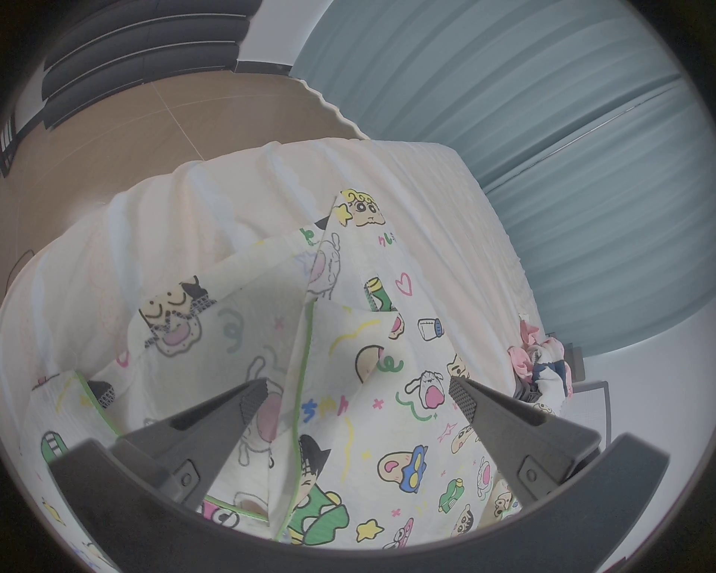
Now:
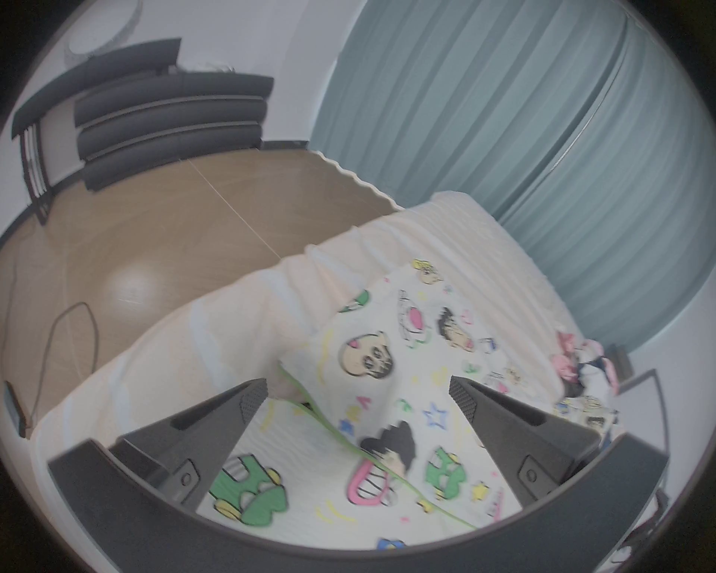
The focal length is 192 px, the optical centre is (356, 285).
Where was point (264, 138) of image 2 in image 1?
[240, 58]
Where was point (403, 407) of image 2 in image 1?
hidden
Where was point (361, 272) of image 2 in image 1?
[242, 196]
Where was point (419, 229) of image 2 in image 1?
[373, 160]
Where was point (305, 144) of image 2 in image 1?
[288, 70]
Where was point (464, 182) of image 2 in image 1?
[456, 139]
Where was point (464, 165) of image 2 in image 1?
[460, 121]
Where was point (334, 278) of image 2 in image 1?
[192, 202]
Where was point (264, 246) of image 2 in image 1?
hidden
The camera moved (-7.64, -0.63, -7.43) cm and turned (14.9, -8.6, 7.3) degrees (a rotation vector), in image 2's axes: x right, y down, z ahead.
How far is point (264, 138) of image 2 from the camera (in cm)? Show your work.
Same point in image 1: (240, 58)
Lens distortion: too large to triangulate
Depth by eye ≈ 113.8 cm
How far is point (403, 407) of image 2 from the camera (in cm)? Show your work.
Same point in image 1: hidden, so can't triangulate
Depth by eye ≈ 13.7 cm
